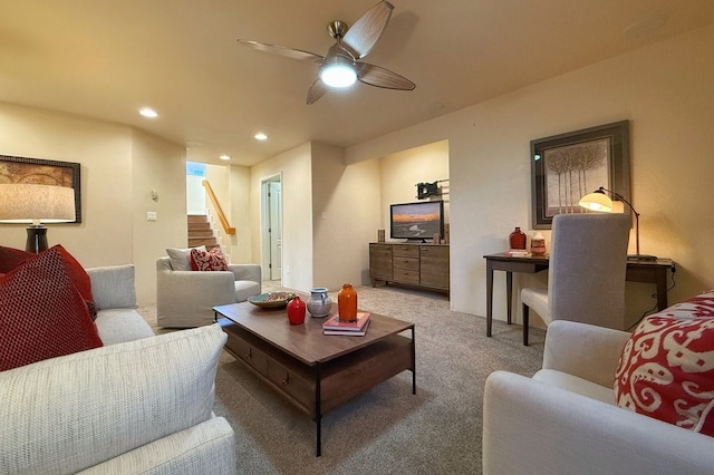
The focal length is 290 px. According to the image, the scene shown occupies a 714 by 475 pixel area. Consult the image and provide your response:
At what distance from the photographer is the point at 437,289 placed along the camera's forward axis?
415 cm

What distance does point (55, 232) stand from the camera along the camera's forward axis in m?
3.32

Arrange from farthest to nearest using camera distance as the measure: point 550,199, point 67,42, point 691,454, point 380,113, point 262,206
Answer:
point 262,206
point 380,113
point 550,199
point 67,42
point 691,454

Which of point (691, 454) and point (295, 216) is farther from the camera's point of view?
point (295, 216)

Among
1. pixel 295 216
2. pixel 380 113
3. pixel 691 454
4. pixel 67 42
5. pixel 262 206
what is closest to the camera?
pixel 691 454

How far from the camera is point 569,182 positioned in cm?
269

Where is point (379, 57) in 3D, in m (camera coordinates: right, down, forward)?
(0.18, -1.46, 2.35)

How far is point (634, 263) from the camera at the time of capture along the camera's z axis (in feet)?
6.68

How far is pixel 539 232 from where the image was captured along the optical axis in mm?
2857

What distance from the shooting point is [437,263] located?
4098mm

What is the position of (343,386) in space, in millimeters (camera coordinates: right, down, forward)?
(-67, 714, 1396)

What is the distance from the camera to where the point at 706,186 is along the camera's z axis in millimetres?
2105

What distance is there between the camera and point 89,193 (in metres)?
3.51

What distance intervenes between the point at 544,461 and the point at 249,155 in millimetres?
5643

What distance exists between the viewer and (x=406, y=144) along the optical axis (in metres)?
4.03

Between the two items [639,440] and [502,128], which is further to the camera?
[502,128]

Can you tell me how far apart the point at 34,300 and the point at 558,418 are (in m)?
1.21

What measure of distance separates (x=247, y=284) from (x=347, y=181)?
259 cm

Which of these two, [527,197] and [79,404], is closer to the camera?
[79,404]

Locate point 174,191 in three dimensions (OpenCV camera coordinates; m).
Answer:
(-2.76, -0.70, 4.41)

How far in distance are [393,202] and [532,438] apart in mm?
4704

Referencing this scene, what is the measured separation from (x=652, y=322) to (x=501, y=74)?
8.47ft

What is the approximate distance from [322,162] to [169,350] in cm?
427
